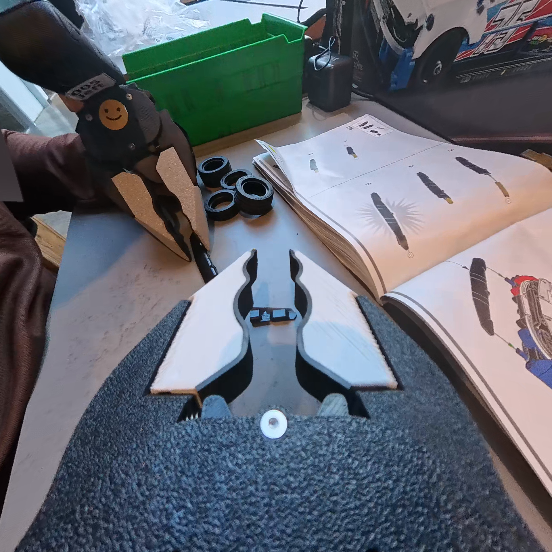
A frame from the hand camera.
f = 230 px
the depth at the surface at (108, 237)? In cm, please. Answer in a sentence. Relative to the camera, the surface at (108, 237) sits at a depth of 29.2 centimetres.
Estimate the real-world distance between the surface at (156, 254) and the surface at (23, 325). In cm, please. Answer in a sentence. The segment joining the surface at (156, 254) and the surface at (23, 325) has a length of 12.8 centimetres.
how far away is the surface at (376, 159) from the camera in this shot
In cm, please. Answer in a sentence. The picture puts the surface at (376, 159) at a depth of 27.0 centimetres.
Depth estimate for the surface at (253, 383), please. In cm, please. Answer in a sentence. From the viewpoint of this photo, the surface at (253, 383) is 16.7 centimetres away.
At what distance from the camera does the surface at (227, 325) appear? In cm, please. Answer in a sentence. In this image, the depth of the surface at (227, 325) is roughly 8.3 centimetres.
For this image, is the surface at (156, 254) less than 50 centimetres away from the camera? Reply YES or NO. YES
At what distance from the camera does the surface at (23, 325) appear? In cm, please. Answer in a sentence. The z-distance from the camera to the surface at (23, 325) is 21.0 centimetres.
